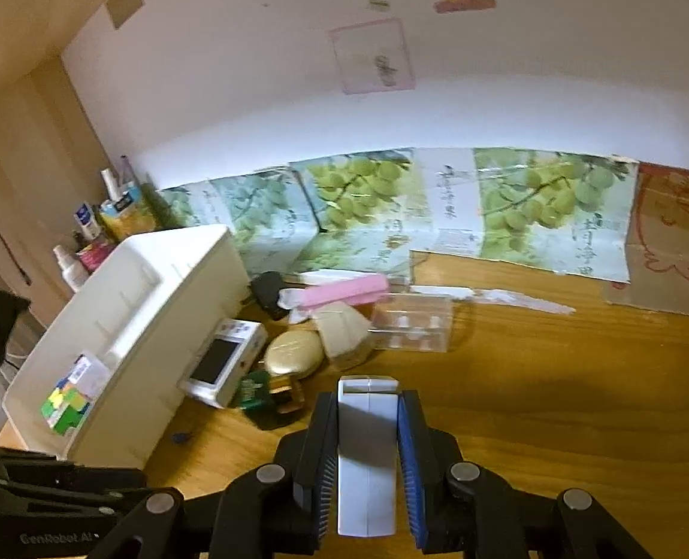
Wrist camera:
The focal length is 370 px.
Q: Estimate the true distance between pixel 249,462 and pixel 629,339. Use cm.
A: 32.2 centimetres
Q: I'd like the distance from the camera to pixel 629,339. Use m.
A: 0.231 metres
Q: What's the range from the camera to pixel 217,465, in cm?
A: 26.4 centimetres
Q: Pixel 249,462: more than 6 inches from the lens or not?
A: yes
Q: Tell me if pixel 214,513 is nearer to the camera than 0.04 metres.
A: no
